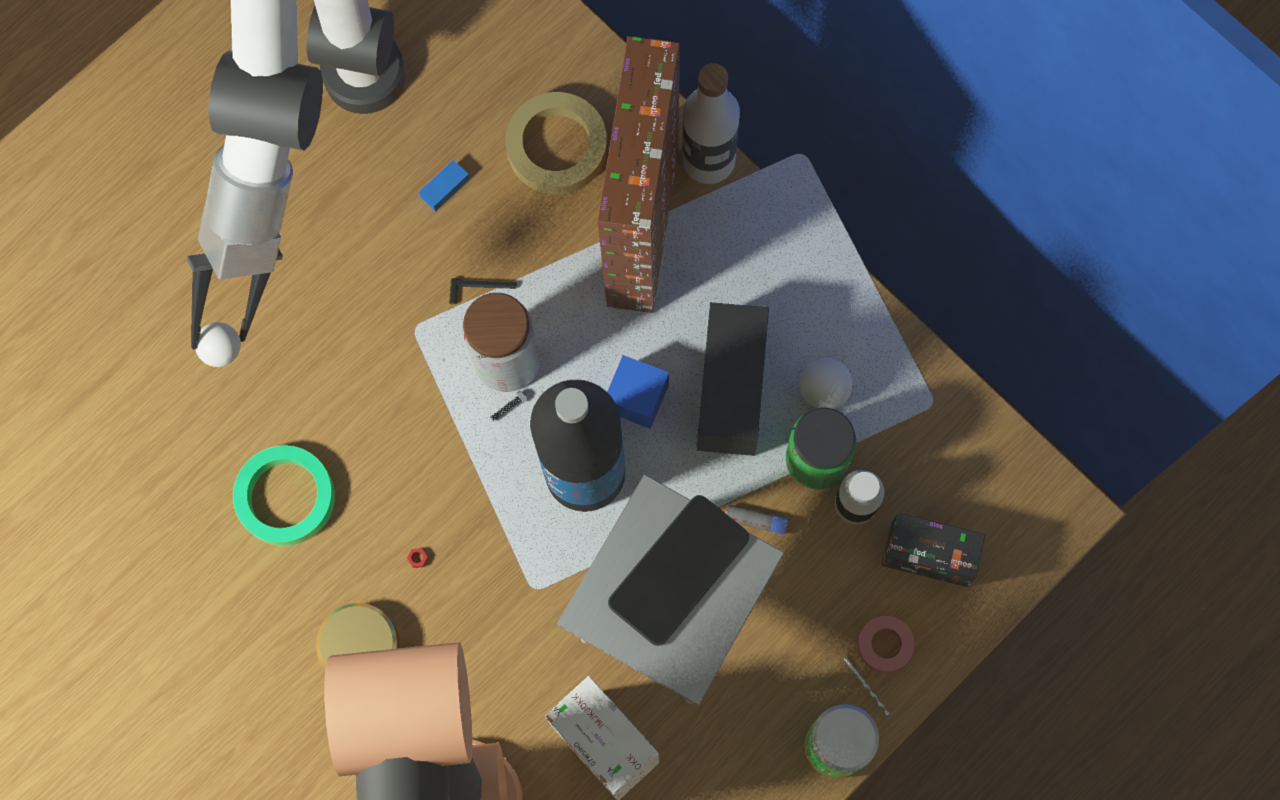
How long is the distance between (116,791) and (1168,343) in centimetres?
126.5

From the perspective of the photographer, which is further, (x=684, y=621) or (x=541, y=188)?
(x=541, y=188)

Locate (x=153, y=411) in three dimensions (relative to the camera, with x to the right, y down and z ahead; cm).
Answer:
(-53.5, 1.3, 215.2)

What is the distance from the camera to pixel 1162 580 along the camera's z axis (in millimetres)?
2779

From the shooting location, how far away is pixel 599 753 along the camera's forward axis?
189.5cm

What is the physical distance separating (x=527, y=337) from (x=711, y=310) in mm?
205

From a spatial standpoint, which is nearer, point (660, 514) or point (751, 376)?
point (660, 514)

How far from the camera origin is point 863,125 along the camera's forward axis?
2487mm

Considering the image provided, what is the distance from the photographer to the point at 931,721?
2.736 m

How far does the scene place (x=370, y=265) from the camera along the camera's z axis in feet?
7.180

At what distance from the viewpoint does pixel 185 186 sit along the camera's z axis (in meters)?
2.214

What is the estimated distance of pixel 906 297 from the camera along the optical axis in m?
2.864

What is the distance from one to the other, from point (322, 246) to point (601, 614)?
56.9 centimetres

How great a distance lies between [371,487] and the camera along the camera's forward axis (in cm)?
212.7

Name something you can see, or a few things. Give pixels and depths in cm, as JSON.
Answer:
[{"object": "ball", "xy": [218, 344], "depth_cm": 185.0}, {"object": "jar", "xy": [820, 448], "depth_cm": 201.8}]

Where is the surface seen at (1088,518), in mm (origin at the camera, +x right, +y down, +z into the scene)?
(483, 128, 2108)

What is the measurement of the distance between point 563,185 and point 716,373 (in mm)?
291
